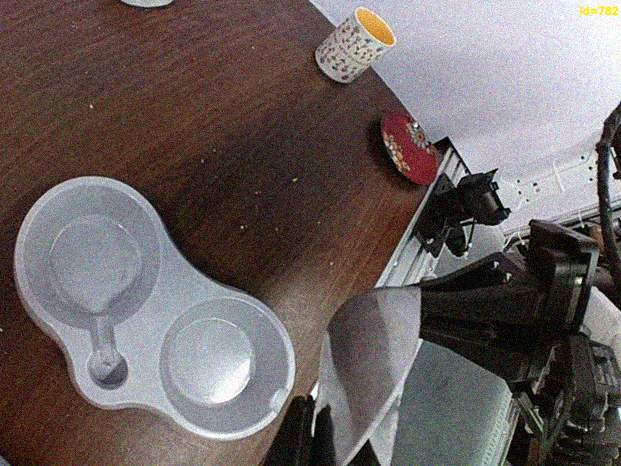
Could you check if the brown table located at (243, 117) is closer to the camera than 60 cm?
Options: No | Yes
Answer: Yes
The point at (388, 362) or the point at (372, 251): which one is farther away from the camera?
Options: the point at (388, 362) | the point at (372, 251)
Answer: the point at (372, 251)
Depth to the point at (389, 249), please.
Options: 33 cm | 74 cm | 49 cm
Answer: 49 cm
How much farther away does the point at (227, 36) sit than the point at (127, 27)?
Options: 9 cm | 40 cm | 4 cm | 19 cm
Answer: 9 cm
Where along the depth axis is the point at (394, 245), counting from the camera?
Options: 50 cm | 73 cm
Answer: 50 cm
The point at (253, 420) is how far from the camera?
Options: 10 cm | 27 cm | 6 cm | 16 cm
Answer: 27 cm
